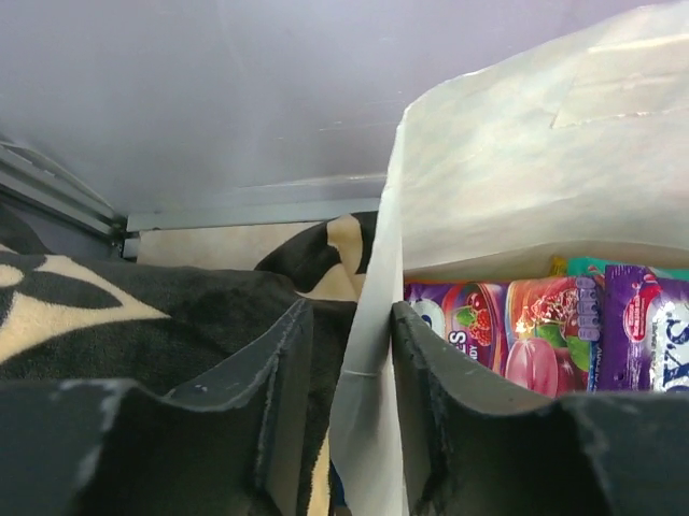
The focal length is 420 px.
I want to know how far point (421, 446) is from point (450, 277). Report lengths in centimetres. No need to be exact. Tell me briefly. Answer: Straight-line distance, point (421, 446) to point (450, 277): 23 cm.
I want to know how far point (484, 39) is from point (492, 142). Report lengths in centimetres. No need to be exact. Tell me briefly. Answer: Straight-line distance, point (484, 39) to point (492, 142): 12 cm.
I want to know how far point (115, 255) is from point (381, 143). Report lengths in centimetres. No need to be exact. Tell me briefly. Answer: Straight-line distance, point (115, 255) to point (381, 143): 31 cm.
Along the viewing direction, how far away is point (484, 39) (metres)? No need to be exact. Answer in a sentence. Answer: Looking through the camera, point (484, 39) is about 0.25 m away.
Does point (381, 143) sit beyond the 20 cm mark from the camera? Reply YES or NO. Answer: YES
